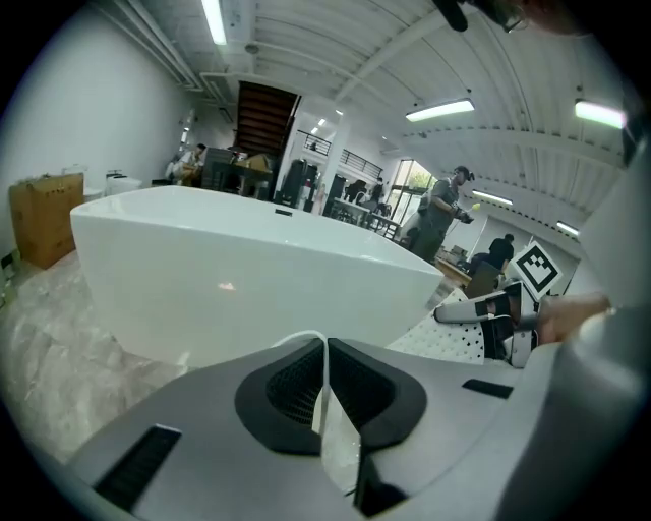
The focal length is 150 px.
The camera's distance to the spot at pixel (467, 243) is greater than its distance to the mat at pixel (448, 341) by 166 inches.
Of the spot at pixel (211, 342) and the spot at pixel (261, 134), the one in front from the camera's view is the spot at pixel (211, 342).
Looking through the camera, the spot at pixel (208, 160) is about 89 inches away.
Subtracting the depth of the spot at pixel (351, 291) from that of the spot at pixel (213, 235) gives -8 inches.
